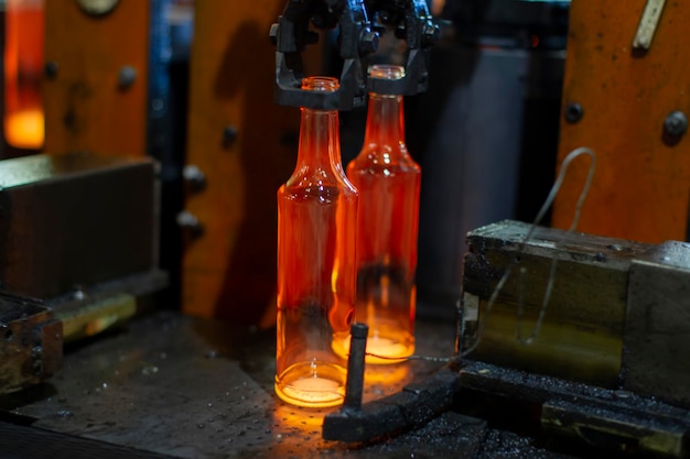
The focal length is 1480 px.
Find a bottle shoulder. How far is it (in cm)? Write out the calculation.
Location: (384, 160)
Edge pixels: (351, 161), (419, 165)
Size in the image = sqrt((419 - 351)^2 + (165 - 161)^2) = 68 px
Physical size: about 6.0 cm
Depth = focal length * physical size / size in the image = 1480 * 6.0 / 68 = 130.6 cm
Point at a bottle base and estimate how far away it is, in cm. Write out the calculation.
Location: (312, 384)
Edge pixels: (275, 386), (344, 383)
Size in the image = sqrt((344 - 275)^2 + (386 - 383)^2) = 69 px
Physical size: about 5.7 cm
Depth = focal length * physical size / size in the image = 1480 * 5.7 / 69 = 122.3 cm
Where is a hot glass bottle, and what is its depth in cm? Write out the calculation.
Location: (315, 262)
Edge pixels: (309, 404), (322, 77)
Size in the image = sqrt((322 - 309)^2 + (404 - 77)^2) = 327 px
Physical size: about 26.8 cm
Depth = focal length * physical size / size in the image = 1480 * 26.8 / 327 = 121.3 cm
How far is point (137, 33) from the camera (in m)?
1.560
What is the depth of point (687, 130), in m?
1.296
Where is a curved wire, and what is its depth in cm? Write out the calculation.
Location: (553, 261)
Edge pixels: (463, 356), (589, 149)
Size in the image = sqrt((589 - 463)^2 + (356 - 149)^2) = 242 px
Physical size: about 18.0 cm
Depth = focal length * physical size / size in the image = 1480 * 18.0 / 242 = 110.1 cm
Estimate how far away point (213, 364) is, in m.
1.317
